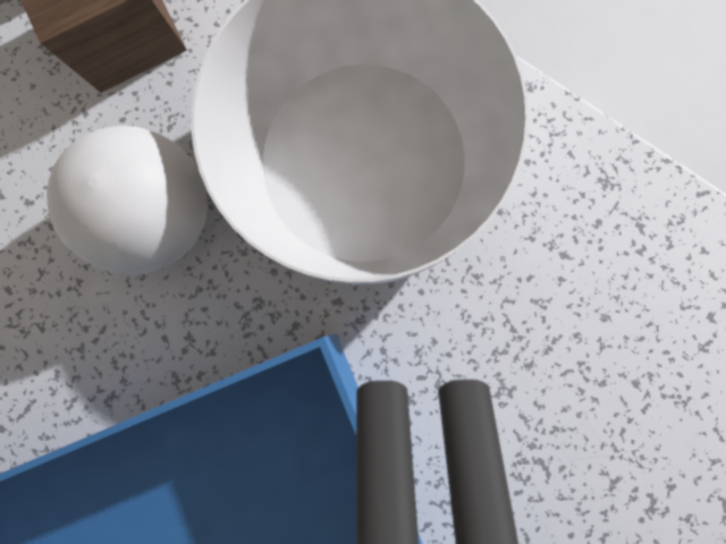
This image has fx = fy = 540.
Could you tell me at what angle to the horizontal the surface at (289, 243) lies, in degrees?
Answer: 64
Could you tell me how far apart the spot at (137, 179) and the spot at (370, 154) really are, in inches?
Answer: 4.5
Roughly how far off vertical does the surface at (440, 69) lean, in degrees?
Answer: 23
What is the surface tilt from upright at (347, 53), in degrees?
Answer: 29
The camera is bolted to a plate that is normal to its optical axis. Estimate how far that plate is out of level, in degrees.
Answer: 6
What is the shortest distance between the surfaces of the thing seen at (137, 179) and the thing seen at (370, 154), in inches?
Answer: 0.4
